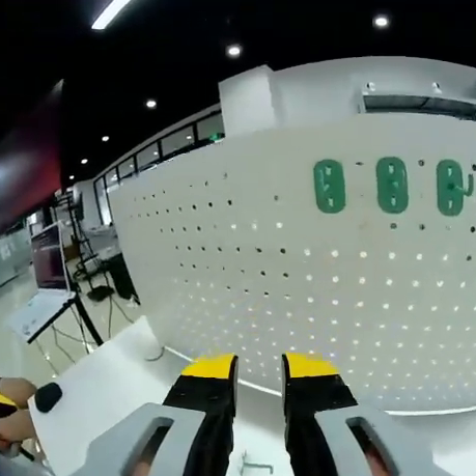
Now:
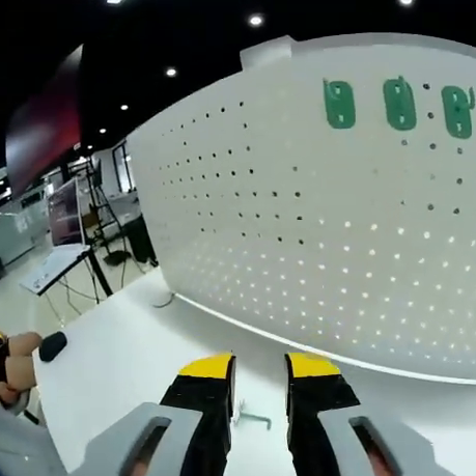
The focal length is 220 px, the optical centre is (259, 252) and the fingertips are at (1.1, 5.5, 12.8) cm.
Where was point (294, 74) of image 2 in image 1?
[281, 147]
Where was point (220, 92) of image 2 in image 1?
[203, 159]
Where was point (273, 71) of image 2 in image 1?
[259, 141]
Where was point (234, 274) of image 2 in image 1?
[222, 325]
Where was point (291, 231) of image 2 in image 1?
[278, 287]
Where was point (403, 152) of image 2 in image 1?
[393, 236]
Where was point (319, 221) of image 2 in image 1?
[307, 277]
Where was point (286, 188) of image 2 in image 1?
[272, 245]
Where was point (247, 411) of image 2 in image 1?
[249, 461]
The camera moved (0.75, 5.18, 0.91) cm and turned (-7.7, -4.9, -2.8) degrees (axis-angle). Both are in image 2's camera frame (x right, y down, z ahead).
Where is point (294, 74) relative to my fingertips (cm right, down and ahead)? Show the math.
Same point in image 1: (281, 147)
Lens distortion: too large to triangulate
Estimated depth ~ 15.0 cm
Right of the camera ~ 3.1 cm
Down from the camera ~ -16.3 cm
From the fingertips = (right, down, depth) - fingertips = (3.1, -16.3, 15.0) - (1.1, 5.5, 12.8) = (2.0, -21.8, 2.2) cm
Would the fingertips close on that exact spot? no
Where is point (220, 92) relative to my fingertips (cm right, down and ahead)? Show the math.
Same point in image 1: (203, 159)
Lens distortion: too large to triangulate
Estimated depth ~ 19.7 cm
Right of the camera ~ -4.4 cm
Down from the camera ~ -18.0 cm
From the fingertips = (right, down, depth) - fingertips = (-4.4, -18.0, 19.7) - (1.1, 5.5, 12.8) = (-5.5, -23.5, 6.9) cm
Would the fingertips close on that exact spot? no
